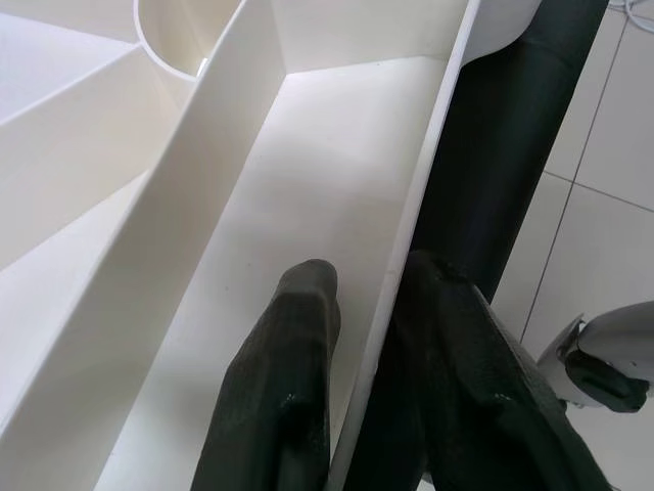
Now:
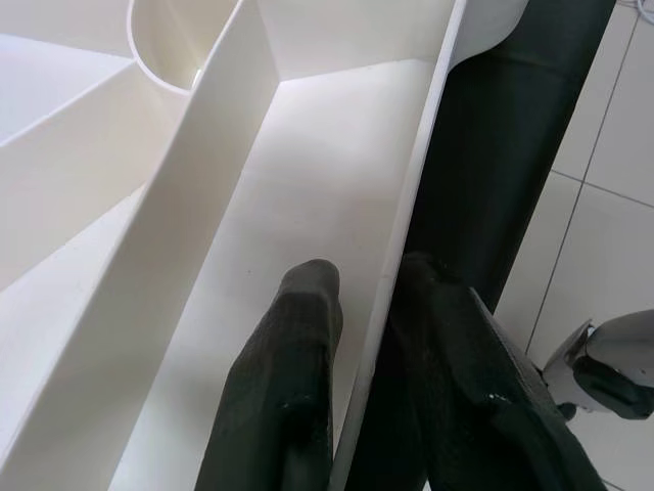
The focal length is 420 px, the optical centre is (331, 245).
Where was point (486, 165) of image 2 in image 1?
[483, 151]
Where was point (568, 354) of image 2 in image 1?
[560, 349]
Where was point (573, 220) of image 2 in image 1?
[564, 219]
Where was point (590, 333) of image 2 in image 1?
[581, 329]
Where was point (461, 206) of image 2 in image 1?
[458, 190]
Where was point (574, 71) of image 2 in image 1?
[569, 62]
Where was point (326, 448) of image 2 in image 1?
on the gripper
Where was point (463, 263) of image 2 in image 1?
[460, 245]
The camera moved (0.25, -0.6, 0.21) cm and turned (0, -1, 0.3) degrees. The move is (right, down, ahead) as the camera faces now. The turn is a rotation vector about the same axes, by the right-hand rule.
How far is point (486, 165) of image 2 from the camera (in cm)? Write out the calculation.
Match in image 1: (483, 151)
Lens distortion: small
With the camera's turn undone = (483, 151) rotated by (0, 1, -0.3) degrees = (491, 150)
Parallax in y = 150 - 165 = -15 px
Pixels from centre = 150 - 245 = -95 px
Depth = (focal length * move down - pixels from centre * move ahead) / parallax = (420 * (-0.6) - (-95) * 0.21) / (-15) = (-252 - (-19.95)) / (-15) = -232.05 / (-15) = 15.5 cm
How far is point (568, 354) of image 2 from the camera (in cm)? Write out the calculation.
Match in image 1: (560, 349)
Lens distortion: small
With the camera's turn undone = (560, 349) rotated by (0, 1, -0.3) degrees = (570, 349)
Parallax in y = 349 - 354 = -5 px, too small to triangulate
Depth ~ 44.9 cm
